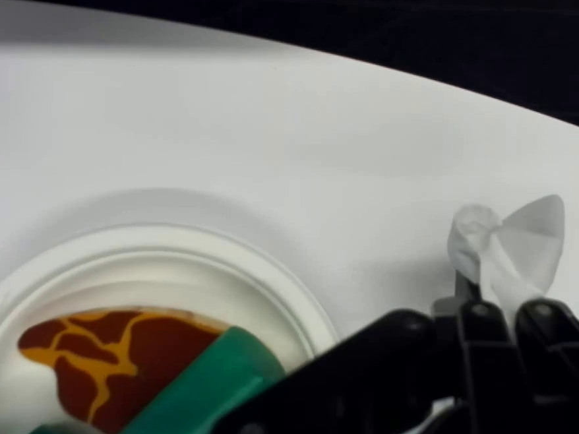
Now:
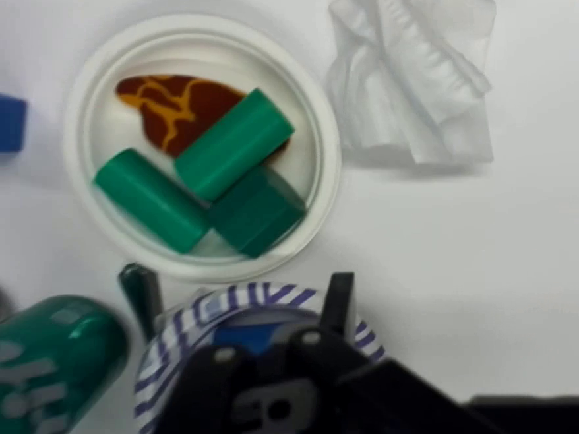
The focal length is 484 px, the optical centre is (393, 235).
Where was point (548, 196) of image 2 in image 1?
out of view
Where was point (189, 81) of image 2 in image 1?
[131, 318]
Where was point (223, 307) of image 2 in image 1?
out of view
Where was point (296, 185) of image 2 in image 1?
out of view
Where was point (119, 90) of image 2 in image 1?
[23, 343]
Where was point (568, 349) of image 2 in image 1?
out of view
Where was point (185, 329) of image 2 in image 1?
out of view
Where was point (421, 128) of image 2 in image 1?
hidden
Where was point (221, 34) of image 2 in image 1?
[177, 249]
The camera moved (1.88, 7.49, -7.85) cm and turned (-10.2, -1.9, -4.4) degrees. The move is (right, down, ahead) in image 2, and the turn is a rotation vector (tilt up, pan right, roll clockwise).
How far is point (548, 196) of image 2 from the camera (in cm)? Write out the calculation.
Match in image 1: out of view, so can't triangulate
Estimated depth ≈ 31.1 cm
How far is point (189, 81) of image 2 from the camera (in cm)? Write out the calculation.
Match in image 1: (131, 318)
Lens distortion: small
Corrected for the turn = (131, 318) rotated by (10.2, 1.9, 4.4) degrees = (152, 211)
Disparity in y = 211 − 81 = 130 px
Pixels from centre = 211 − 235 = -24 px
Depth = (focal length × move down − pixels from centre × move ahead) / disparity = (484 × 7.49 − (-24) × (-7.85)) / 130 = (3625.16 − 188.4) / 130 = 3436.76 / 130 = 26.4 cm
